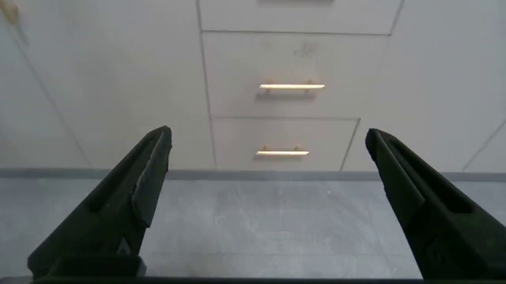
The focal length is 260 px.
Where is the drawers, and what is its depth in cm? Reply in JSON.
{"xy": [236, 75], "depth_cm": 64.4}
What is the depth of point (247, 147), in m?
0.824
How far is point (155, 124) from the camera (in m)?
0.747
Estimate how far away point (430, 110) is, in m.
0.738
